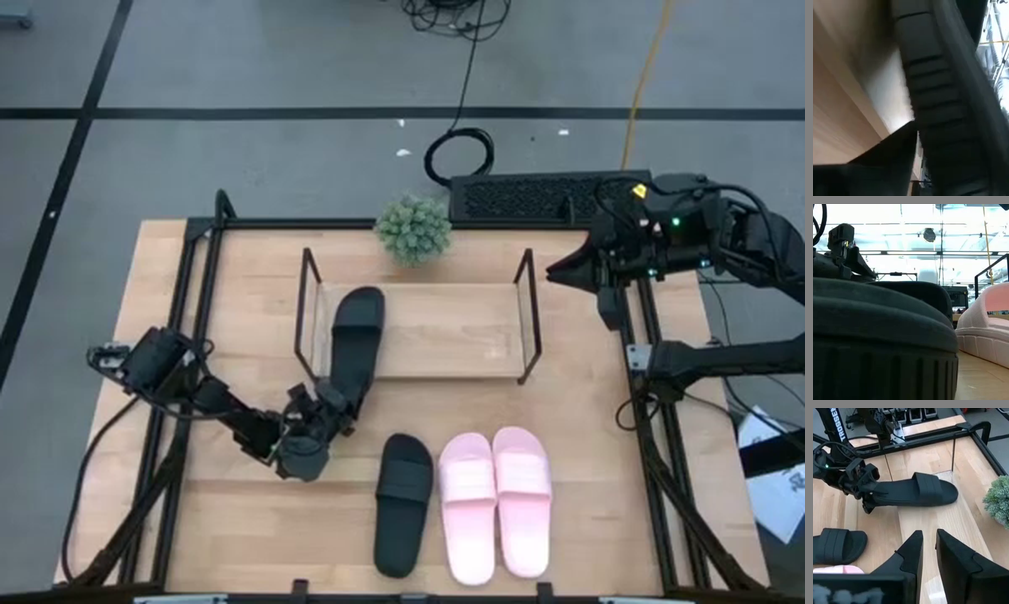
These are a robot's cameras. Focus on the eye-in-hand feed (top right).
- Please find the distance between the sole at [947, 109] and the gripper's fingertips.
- Distance is 4.6 centimeters.
